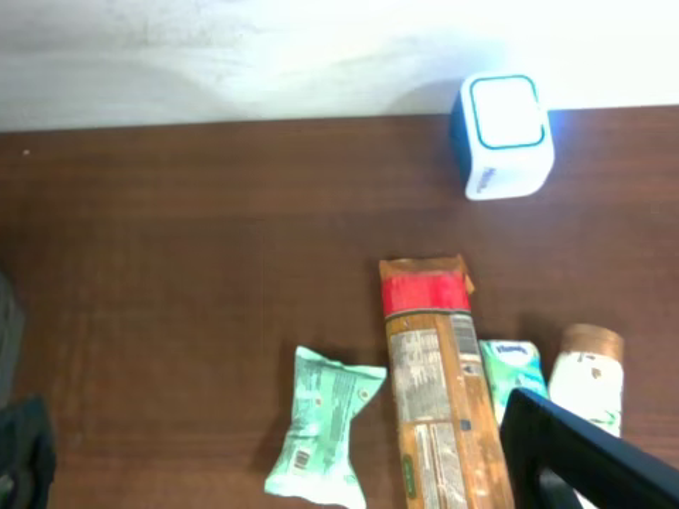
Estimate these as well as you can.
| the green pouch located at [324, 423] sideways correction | right by 1.5 in |
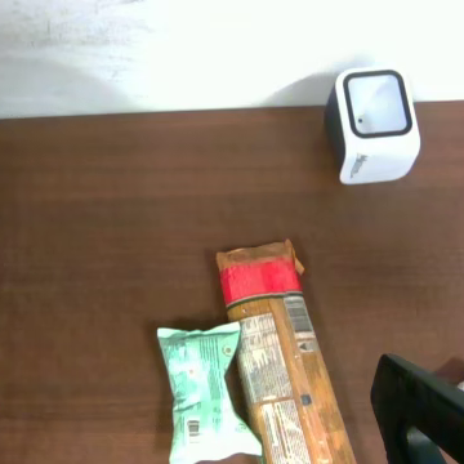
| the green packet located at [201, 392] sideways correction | right by 1.2 in |
